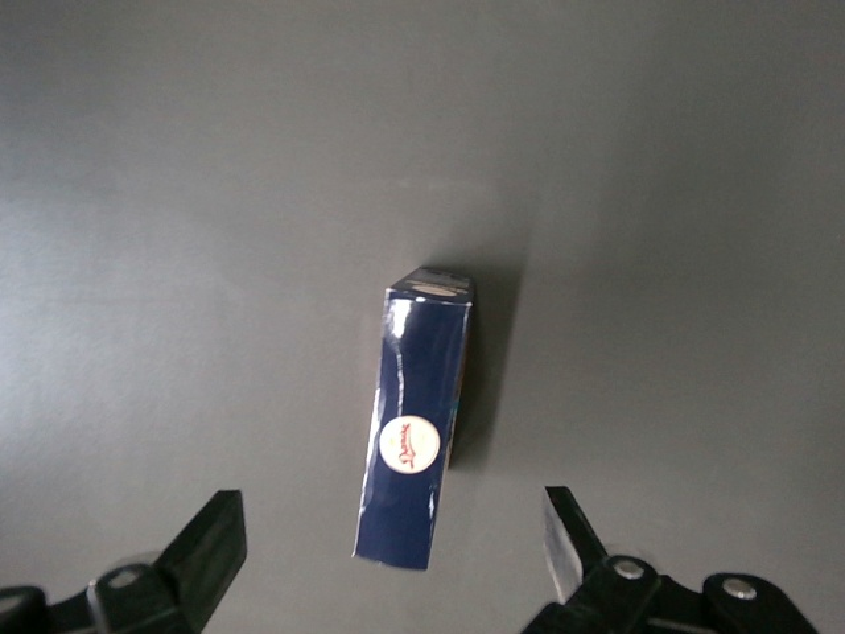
Relative to where the gripper currently aims, the glossy blue box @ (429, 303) lies 0.014m to the right and 0.048m up.
